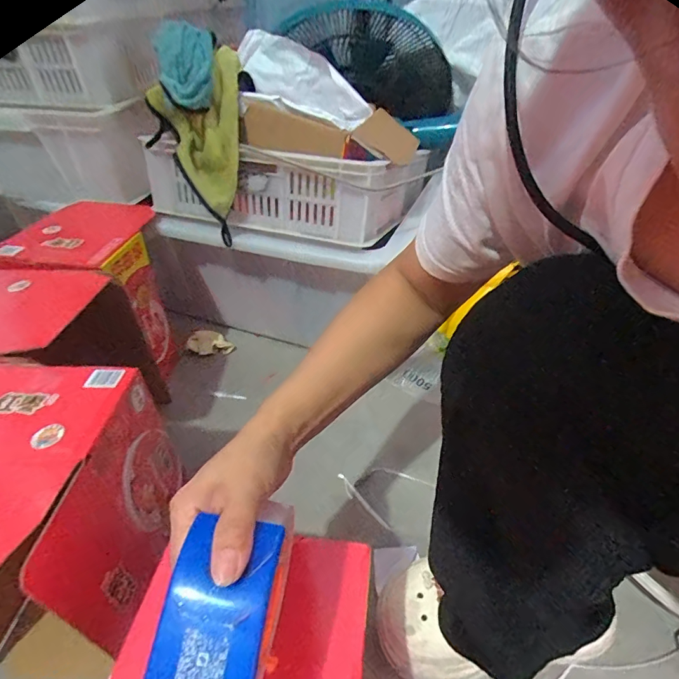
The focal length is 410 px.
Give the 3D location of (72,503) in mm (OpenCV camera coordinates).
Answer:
(-218, 134, 336)

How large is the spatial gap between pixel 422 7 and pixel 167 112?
22.23 inches

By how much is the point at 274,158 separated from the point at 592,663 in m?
0.753

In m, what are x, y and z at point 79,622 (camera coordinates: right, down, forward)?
(-0.218, 0.237, 0.346)

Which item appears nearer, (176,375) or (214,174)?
(214,174)

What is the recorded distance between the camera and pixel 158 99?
55.9 centimetres

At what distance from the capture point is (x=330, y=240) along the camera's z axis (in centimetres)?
62.2

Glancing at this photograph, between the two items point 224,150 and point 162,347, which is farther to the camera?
point 162,347

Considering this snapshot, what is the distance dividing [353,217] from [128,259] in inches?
14.00

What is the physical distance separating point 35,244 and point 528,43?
2.360ft

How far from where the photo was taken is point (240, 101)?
0.581m

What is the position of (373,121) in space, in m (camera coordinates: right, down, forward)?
(0.055, -0.355, 0.673)

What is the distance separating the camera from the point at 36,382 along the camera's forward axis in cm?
43.1

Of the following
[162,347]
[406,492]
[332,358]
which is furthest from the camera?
[162,347]

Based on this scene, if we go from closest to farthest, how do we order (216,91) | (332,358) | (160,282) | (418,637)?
(332,358)
(418,637)
(216,91)
(160,282)

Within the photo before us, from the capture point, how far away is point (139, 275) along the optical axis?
666 mm

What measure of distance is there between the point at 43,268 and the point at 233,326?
37.4 centimetres

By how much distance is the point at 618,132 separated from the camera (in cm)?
17.5

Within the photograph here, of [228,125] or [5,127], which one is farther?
[5,127]

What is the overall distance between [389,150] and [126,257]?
44.6 centimetres

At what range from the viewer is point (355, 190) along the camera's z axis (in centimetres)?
58.4

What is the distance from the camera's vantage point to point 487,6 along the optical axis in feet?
2.780

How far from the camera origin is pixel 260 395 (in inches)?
31.26
